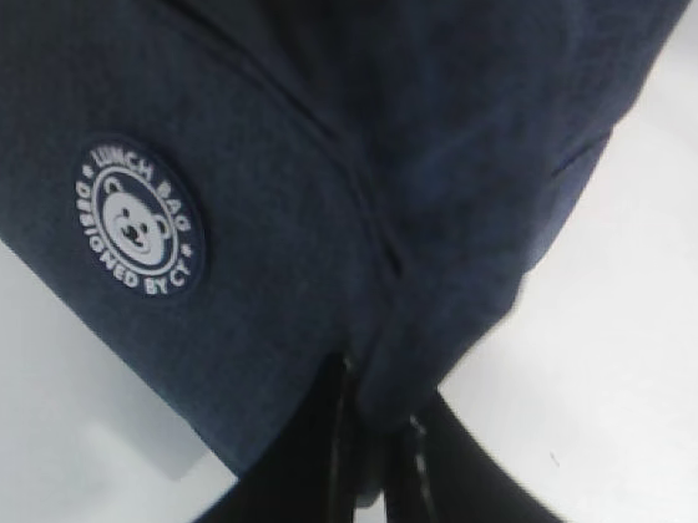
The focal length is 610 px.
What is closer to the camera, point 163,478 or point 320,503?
point 320,503

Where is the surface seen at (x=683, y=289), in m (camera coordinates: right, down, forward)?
(0.151, 0.013, 0.278)

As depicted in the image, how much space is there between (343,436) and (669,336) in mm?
231

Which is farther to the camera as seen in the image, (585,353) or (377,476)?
(585,353)

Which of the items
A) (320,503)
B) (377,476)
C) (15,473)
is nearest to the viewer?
(320,503)

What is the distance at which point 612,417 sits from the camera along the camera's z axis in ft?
0.85

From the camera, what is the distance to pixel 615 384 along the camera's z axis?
26.2 centimetres

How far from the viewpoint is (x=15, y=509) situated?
0.722 feet

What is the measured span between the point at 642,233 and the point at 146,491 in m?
0.24

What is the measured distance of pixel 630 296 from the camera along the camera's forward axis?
0.27m

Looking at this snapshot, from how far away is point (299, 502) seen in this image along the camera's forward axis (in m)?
0.07

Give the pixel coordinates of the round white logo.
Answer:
(140, 218)

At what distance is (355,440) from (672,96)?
0.29 meters

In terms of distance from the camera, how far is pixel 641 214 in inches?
11.20

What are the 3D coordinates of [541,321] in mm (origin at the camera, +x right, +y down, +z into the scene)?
(83, 26, 265)

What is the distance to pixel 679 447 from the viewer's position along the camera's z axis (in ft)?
0.85

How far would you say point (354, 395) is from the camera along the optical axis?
99 millimetres

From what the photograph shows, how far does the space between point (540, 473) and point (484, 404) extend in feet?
0.11
